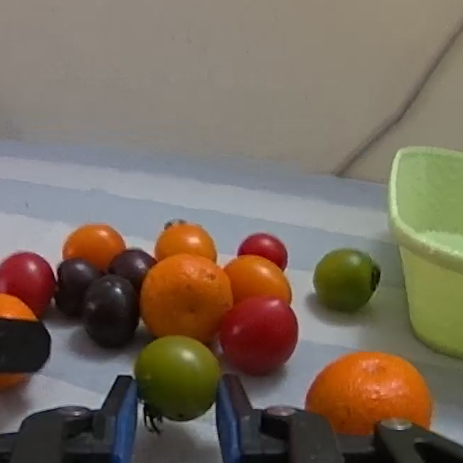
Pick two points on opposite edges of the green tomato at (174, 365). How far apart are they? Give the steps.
True span ≈ 2.4 cm
Edges: (167, 336), (189, 420)
Span in the image = sqrt((189 - 167)^2 + (420 - 336)^2) = 87 px
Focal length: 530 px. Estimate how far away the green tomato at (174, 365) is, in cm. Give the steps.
Depth = focal length * true span / span in the image = 530 * 2.4 / 87 = 14.6 cm
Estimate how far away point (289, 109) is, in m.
0.44
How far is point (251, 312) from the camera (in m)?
0.20
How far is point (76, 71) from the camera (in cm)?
49.1
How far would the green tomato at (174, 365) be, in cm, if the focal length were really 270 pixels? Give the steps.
Depth = focal length * true span / span in the image = 270 * 2.4 / 87 = 7.4 cm
